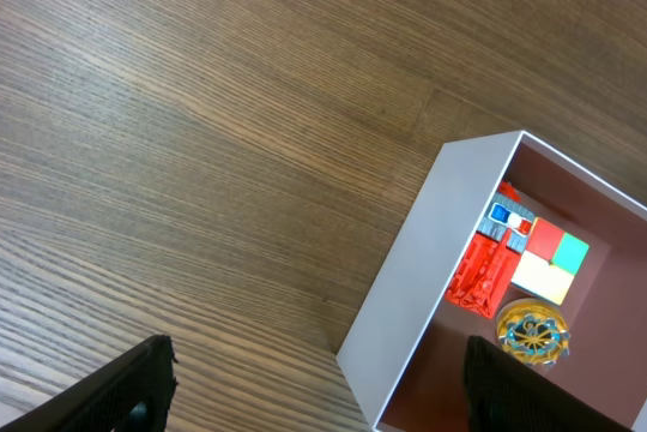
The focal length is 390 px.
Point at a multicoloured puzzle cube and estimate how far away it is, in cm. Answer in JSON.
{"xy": [555, 251], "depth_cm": 27.1}
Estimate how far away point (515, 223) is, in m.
0.239
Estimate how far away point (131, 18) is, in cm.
25.7
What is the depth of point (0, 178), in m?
0.252
